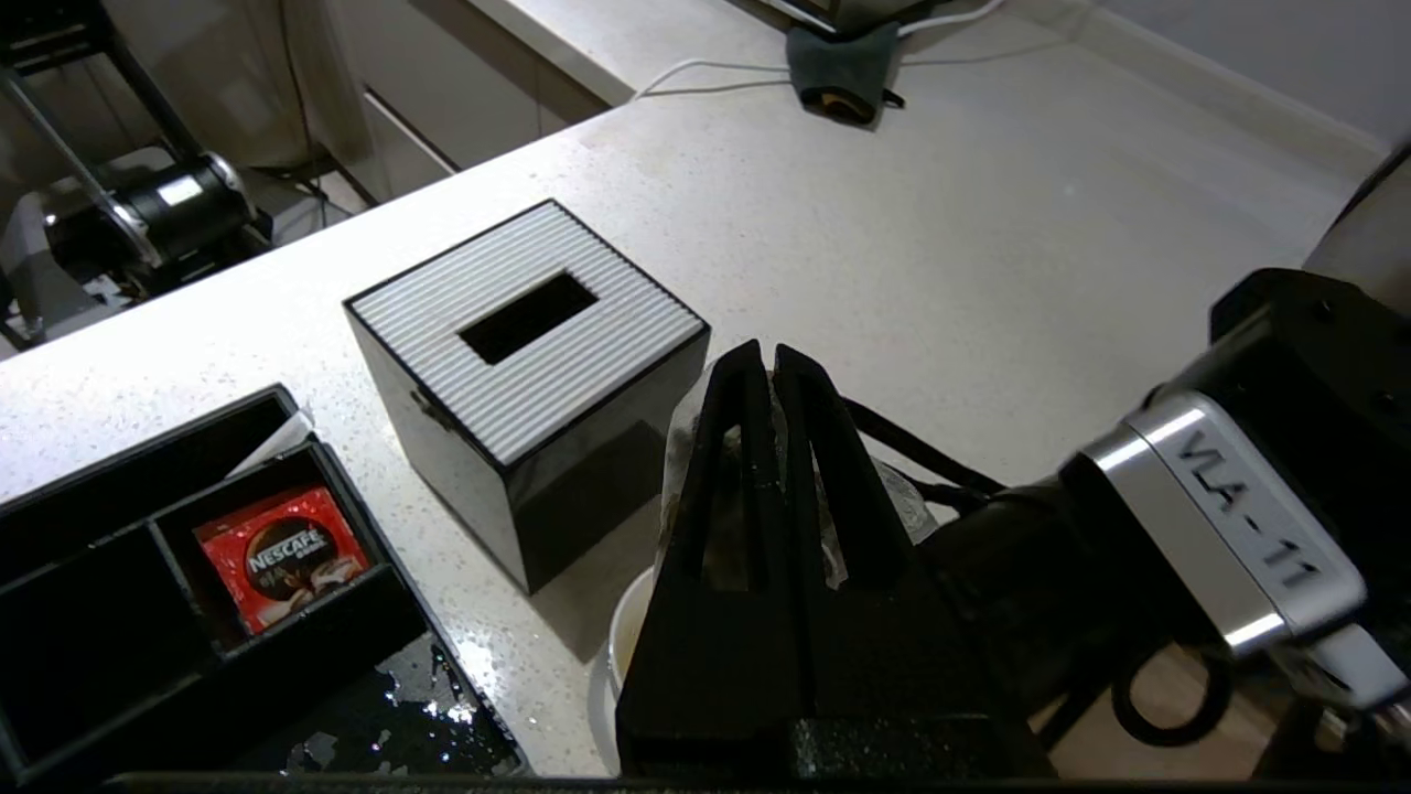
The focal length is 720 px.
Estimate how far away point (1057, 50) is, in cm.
91.3
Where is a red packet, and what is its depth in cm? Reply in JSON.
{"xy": [281, 547], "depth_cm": 37.9}
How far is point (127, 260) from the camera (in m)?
1.266
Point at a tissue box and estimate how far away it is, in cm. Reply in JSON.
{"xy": [531, 345], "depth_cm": 35.3}
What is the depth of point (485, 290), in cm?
37.0
